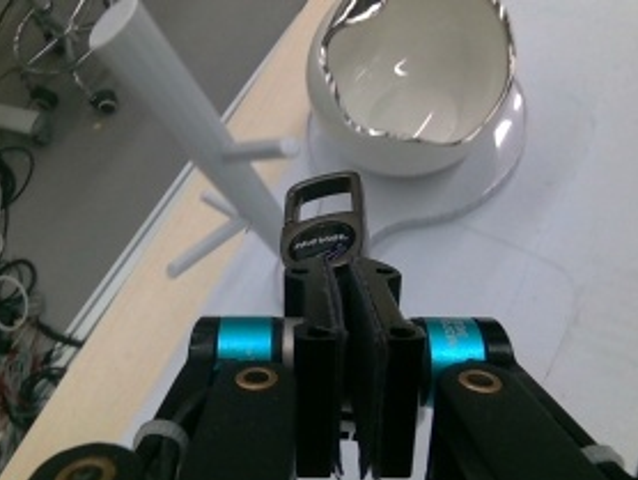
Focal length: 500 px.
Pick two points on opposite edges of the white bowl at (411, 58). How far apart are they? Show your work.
Physical size ≈ 12.7 cm
Edge pixels: (308, 88), (510, 88)
Size in pixels = 510 - 308 = 202 px
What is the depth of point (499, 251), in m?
0.35
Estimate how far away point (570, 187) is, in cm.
35.2
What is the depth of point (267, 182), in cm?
41.5
